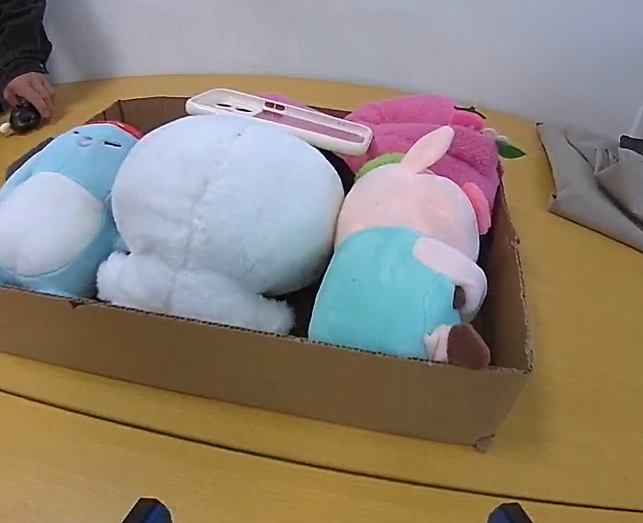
* **the surface at (x=133, y=185) vs the surface at (x=106, y=495) depth delta (cm):** 5
* **the surface at (x=364, y=86) vs the surface at (x=278, y=407) depth delta (cm):** 63
* **the surface at (x=278, y=460) depth estimate (cm):** 28
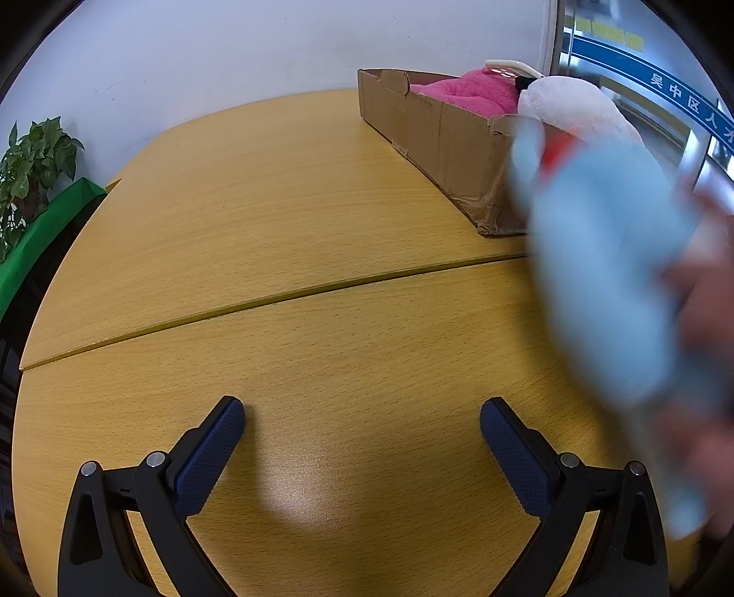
* **the surface at (x=296, y=421) vs the surface at (x=214, y=425) depth delta (cm):** 4
* **the surface at (x=190, y=127) vs the surface at (x=476, y=282) depth delta (cm):** 32
* **the surface at (x=459, y=377) depth estimate (cm):** 14
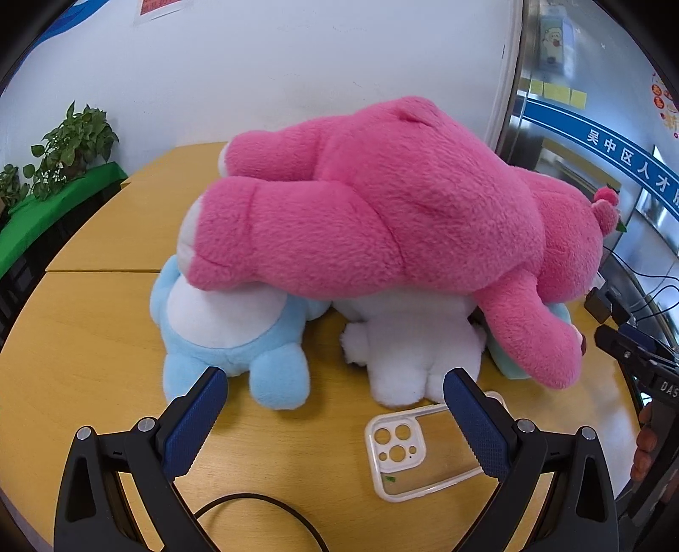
* **the surface at (x=304, y=315) vs the surface at (x=520, y=311) depth delta (cm):** 7
* **the surface at (x=422, y=426) vs the surface at (x=471, y=257) depth delta (cm):** 8
* **the surface at (x=540, y=208) depth estimate (cm):** 17
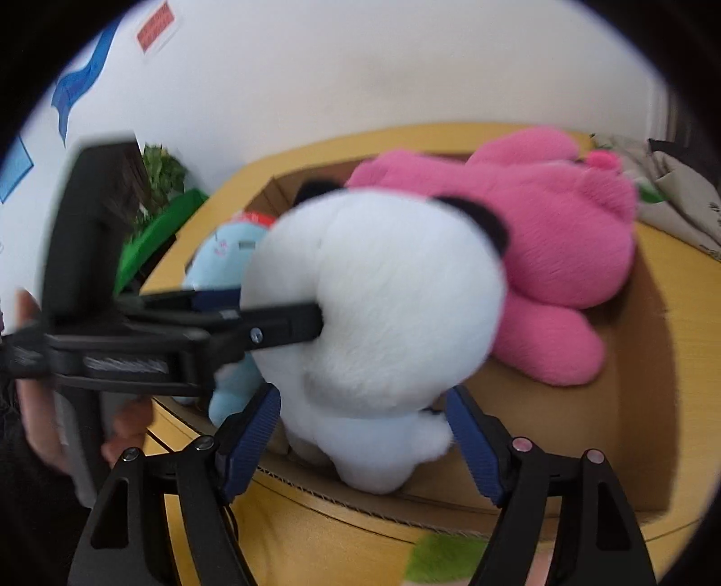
* **the surface at (x=591, y=336) depth estimate (cm):** 16
